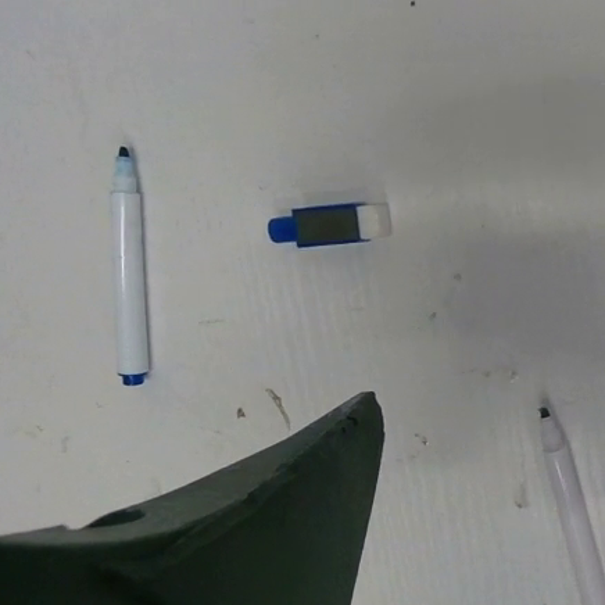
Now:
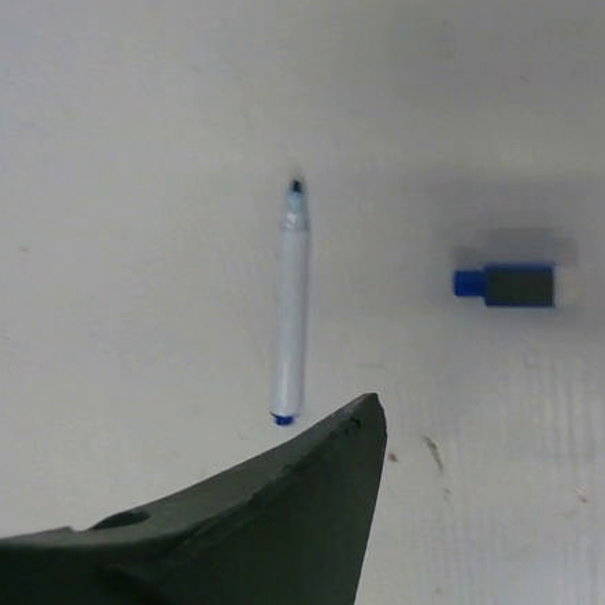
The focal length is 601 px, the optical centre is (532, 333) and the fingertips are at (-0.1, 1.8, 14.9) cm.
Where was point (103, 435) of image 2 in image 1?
out of view
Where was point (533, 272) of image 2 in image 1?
[337, 211]
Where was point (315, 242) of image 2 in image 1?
[148, 204]
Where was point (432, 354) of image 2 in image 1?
[264, 304]
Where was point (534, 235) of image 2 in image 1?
[343, 180]
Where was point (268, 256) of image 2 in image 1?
[105, 220]
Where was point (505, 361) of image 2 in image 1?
[329, 303]
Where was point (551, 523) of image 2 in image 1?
[396, 469]
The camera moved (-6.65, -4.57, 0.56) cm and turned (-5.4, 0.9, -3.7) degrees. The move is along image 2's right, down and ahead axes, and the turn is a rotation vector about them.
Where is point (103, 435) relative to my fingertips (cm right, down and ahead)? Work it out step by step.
Same point in image 1: out of view, so can't triangulate
Depth by eye ≈ 23.5 cm
Right of the camera ≈ -17.0 cm
Down from the camera ≈ 4.0 cm
From the fingertips = (right, down, depth) − fingertips = (-17.0, 4.0, 23.5) − (-0.1, 1.8, 14.9) = (-16.9, 2.2, 8.6) cm
Between the fingers? no
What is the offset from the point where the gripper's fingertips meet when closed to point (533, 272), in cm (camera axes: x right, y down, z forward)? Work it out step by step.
Same point in image 1: (337, 211)
Lens distortion: small
Without the rotation = (337, 211) rotated by (5.4, -0.9, 3.7) degrees = (332, 137)
Parallax in x = 332 − 533 = -201 px
Pixels from centre = 332 − 532 = -200 px
Depth = (focal length × move right − pixels from centre × move ahead) / parallax = (601 × (-6.65) − (-200) × 0.56) / (-201) = (-3996.65 − (-112)) / (-201) = -3884.65 / (-201) = 19.3 cm
Right of the camera = (x − centre x) × depth / focal length = (533 − 532) × 19.3 / 601 = 0.0 cm
Down from the camera = (y − centre y) × depth / focal length = (272 − 333) × 19.3 / 601 = -2.0 cm
From the fingertips = (right, down, depth) − fingertips = (0.0, -2.0, 19.3) − (-0.1, 1.8, 14.9) = (0.1, -3.8, 4.4) cm
Between the fingers? no
